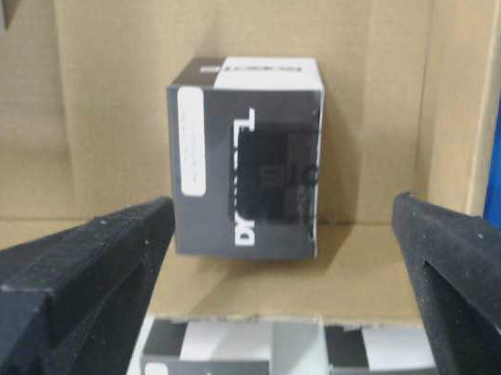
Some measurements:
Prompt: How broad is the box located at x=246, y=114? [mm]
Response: 46 mm

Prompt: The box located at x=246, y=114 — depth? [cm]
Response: 18.2 cm

